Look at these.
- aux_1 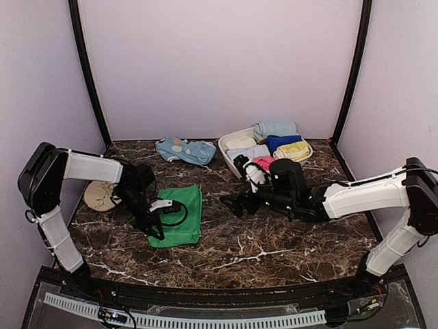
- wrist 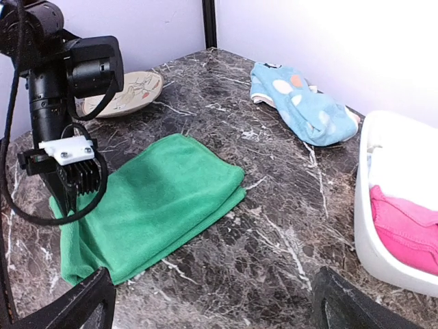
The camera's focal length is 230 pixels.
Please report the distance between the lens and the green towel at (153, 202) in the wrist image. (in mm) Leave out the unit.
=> 297
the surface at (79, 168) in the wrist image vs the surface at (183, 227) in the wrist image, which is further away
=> surface at (183, 227) in the wrist image
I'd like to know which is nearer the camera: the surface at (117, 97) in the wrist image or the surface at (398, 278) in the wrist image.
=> surface at (398, 278) in the wrist image
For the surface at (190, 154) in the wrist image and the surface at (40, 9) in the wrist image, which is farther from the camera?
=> surface at (190, 154) in the wrist image
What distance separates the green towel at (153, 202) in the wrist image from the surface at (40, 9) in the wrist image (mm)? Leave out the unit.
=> 271
